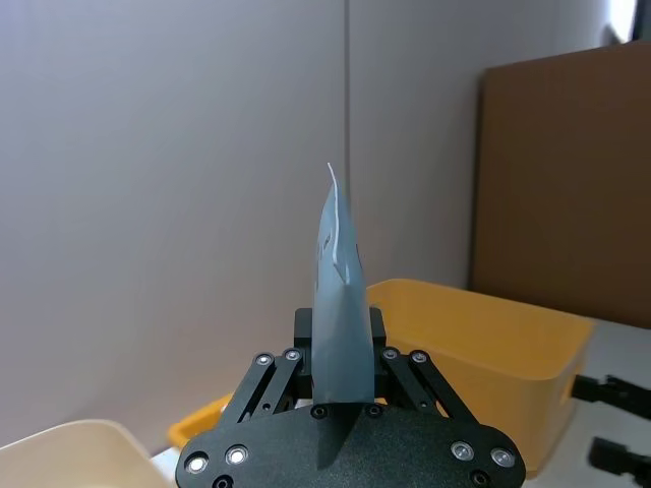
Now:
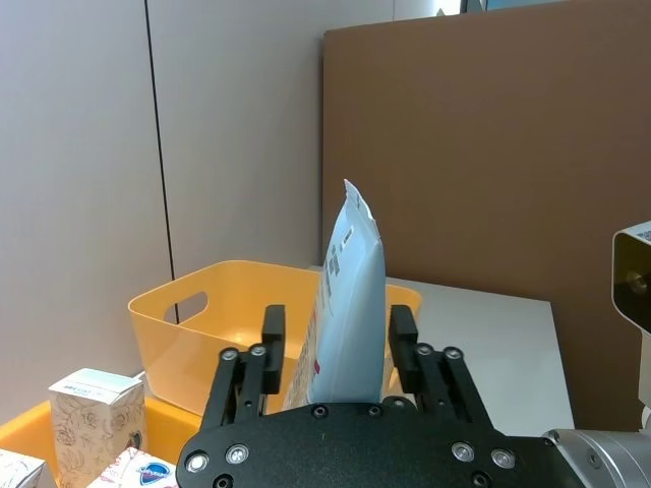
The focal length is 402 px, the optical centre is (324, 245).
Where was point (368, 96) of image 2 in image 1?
[529, 128]
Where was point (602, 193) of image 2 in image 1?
out of view
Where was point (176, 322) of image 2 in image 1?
hidden
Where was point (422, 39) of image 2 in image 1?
[592, 70]
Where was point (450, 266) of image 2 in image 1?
[618, 301]
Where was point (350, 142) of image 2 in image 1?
[507, 173]
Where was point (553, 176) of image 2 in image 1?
out of view
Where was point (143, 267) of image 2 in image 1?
hidden
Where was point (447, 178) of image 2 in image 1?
[617, 208]
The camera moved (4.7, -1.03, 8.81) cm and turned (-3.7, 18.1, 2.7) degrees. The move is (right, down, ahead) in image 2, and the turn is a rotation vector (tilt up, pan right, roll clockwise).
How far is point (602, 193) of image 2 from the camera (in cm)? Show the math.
In image 1: out of view, so can't triangulate
Depth by eye ≈ 66.8 cm
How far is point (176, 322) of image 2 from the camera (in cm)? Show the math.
In image 1: hidden, so can't triangulate
Depth by eye ≈ 56.8 cm
